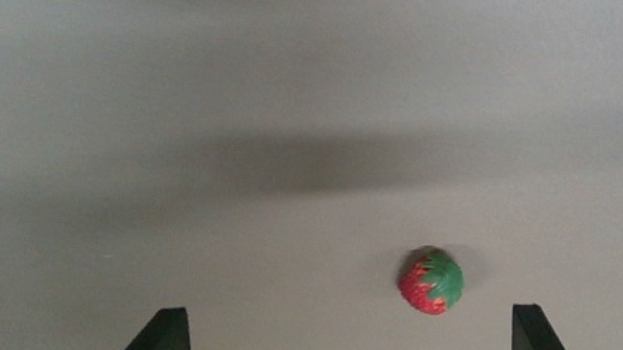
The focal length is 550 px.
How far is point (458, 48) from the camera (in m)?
0.27
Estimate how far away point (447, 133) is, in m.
0.29
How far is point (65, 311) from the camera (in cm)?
31.8
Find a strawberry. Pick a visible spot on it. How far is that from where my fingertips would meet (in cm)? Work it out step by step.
Where the fingertips would meet: at (351, 315), depth ~ 16.4 cm
Strawberry: at (432, 281), depth ~ 29.6 cm
Ahead = object depth - fingertip depth = 29.6 - 16.4 = 13.2 cm
Right of the fingertips ~ 3.5 cm
Down from the fingertips ~ 3.0 cm
Straight-line distance = sqrt(ahead**2 + right**2 + down**2) = sqrt(13.2**2 + 3.5**2 + 3.0**2) = 14.0 cm
